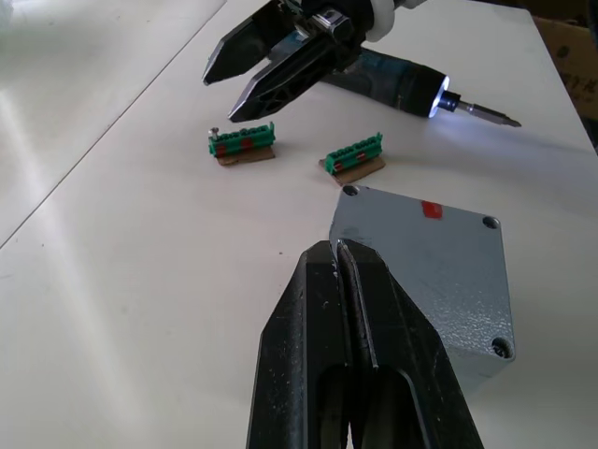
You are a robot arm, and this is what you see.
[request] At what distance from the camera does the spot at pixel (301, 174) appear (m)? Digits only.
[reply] 0.270
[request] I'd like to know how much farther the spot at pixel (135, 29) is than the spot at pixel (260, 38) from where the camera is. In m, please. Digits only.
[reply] 0.139
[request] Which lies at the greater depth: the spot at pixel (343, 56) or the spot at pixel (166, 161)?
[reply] spot at pixel (166, 161)
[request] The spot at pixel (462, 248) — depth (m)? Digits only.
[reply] 0.165
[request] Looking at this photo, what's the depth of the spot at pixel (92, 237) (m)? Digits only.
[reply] 0.224
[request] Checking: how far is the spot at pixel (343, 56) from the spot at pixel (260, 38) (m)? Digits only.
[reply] 0.072
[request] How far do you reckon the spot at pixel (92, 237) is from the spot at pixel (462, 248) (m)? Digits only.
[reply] 0.208
